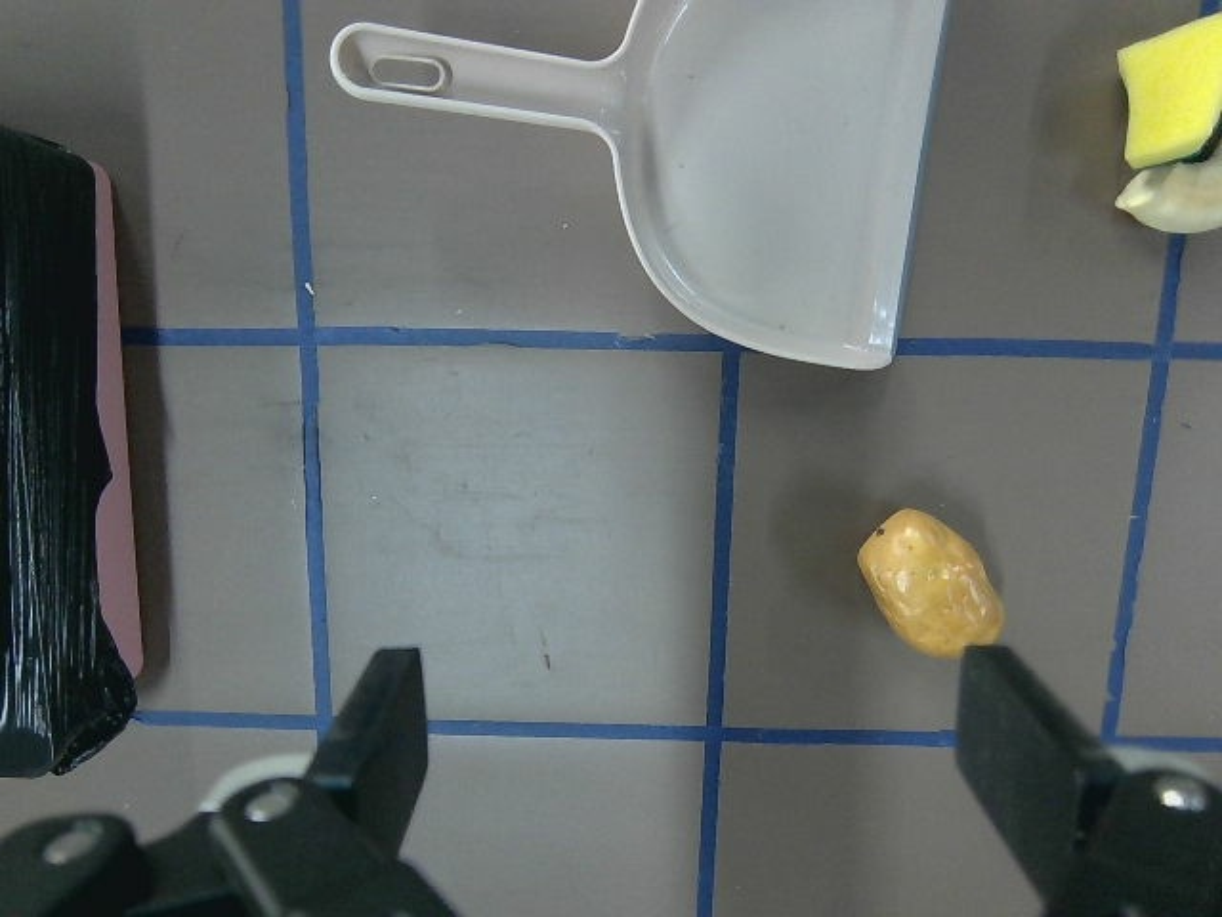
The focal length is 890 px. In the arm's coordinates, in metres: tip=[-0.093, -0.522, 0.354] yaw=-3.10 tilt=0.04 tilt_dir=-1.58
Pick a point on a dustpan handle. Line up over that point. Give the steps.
Dustpan handle: at (388, 65)
Where the gripper would land: (660, 422)
Offset right in the picture ≈ -0.120 m
Offset up in the picture ≈ 0.172 m
Picture right, in the arm's axes = (cos(yaw), sin(yaw)) = (cos(-3.10), sin(-3.10)) = (-0.999, -0.042)
Picture up, in the arm's axes = (-sin(yaw), cos(yaw)) = (0.042, -0.999)
Move = offset right · picture right + offset up · picture up = -0.120 · (-0.999, -0.042) + 0.172 · (0.042, -0.999) = (0.127, -0.167) m
New position = tip + move = (-0.093, -0.522) + (0.127, -0.167) = (0.034, -0.689) m
Length of the move = √(0.127² + (-0.167)²) = 0.210 m
Lined up before moving (within 0.02 m)? 0.210 ≥ 0.02, so no
